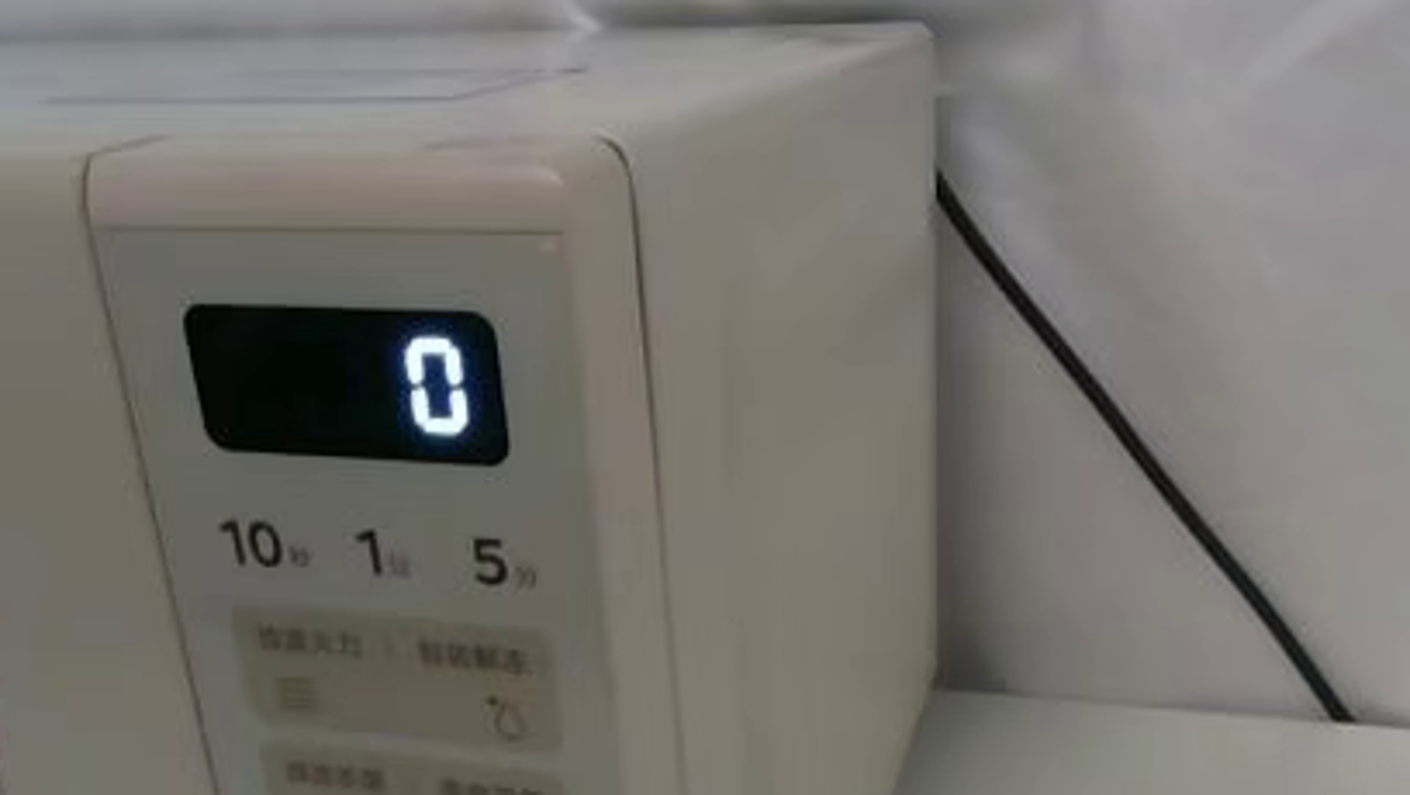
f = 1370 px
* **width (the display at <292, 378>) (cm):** 2.2
